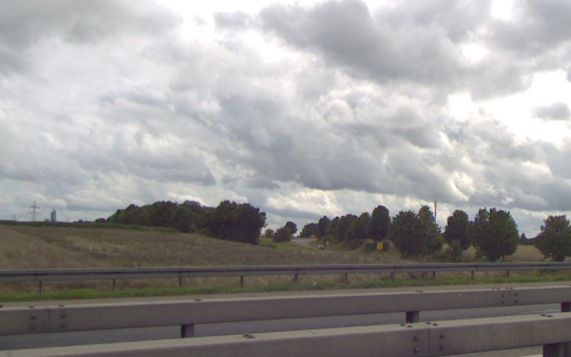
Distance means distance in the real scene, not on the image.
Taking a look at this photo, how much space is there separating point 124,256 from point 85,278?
633 mm

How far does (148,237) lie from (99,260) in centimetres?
78

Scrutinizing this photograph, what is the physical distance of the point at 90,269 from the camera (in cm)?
969

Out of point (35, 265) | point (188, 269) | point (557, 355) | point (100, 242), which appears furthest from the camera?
point (188, 269)

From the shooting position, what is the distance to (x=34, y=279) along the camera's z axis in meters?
9.07

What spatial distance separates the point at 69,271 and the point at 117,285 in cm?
73

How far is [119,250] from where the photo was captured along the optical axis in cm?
981

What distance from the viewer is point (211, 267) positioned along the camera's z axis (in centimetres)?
1974

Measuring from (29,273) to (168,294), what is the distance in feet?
17.9

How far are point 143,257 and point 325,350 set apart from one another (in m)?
7.34

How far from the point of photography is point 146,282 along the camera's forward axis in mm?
9897

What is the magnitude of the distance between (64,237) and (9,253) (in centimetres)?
76

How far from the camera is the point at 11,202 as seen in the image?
9504mm

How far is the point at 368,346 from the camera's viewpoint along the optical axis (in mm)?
3106

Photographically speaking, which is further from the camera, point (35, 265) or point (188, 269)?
point (188, 269)

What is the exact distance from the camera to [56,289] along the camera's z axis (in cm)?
927

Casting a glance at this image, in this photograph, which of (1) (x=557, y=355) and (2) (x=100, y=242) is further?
(2) (x=100, y=242)

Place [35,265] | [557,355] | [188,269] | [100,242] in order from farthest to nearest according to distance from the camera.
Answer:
[188,269] → [100,242] → [35,265] → [557,355]

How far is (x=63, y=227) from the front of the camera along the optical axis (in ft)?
30.9

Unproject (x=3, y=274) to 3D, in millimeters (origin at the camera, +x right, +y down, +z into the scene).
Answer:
(-3878, 1294, 8941)

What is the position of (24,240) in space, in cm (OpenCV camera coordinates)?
(-375, 88, 937)

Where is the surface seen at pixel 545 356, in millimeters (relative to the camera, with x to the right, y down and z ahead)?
(3152, 2071, 7339)
